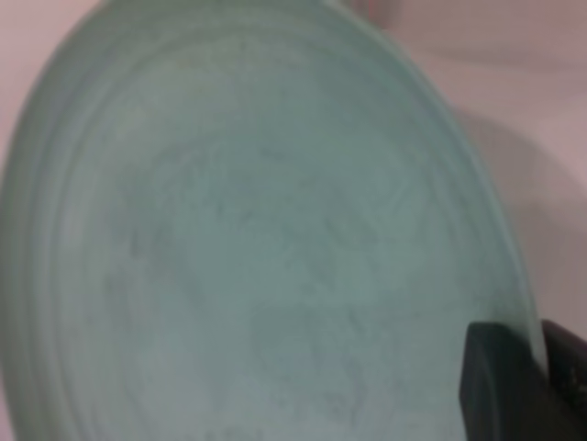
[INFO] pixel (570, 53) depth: 23.0 cm
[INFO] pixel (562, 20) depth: 23.2 cm
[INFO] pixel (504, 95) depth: 24.3 cm
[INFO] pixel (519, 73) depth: 24.1 cm
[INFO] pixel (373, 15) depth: 28.3 cm
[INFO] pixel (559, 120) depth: 23.0 cm
